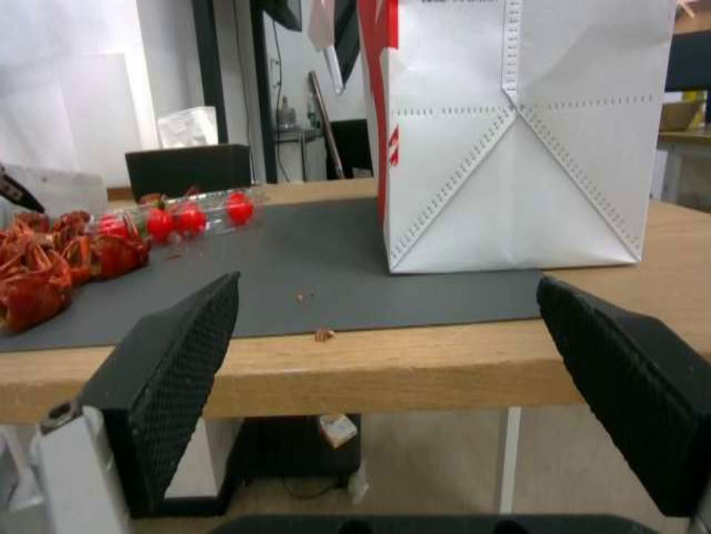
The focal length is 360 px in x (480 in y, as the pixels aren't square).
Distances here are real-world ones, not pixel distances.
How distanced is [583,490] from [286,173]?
155.3 cm

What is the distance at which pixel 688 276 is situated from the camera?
0.856ft

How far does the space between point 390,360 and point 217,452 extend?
1106 mm

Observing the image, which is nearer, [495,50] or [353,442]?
[495,50]

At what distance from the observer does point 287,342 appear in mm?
223

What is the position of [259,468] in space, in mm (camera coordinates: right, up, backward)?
(-315, -485, -1171)

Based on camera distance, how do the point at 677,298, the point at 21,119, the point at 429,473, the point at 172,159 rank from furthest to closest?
the point at 429,473 → the point at 21,119 → the point at 172,159 → the point at 677,298

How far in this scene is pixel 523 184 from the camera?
0.904 ft

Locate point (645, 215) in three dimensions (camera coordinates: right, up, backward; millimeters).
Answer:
(218, 31, -269)

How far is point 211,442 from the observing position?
109.9 centimetres

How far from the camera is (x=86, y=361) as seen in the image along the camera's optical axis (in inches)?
8.72

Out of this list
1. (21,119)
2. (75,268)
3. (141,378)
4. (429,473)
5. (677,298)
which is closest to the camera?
(141,378)

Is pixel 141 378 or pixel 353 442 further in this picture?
pixel 353 442

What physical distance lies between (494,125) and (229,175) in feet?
1.992

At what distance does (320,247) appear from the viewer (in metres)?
0.380

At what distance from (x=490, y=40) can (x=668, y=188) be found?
132.0 cm

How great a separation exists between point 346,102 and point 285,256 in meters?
2.618

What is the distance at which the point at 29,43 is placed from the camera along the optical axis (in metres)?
0.791

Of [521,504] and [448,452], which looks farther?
[448,452]

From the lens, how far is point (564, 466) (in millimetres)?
1147

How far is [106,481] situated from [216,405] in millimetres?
151

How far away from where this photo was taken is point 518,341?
204 mm

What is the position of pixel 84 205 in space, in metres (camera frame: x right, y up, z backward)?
(-0.424, 0.075, -0.559)
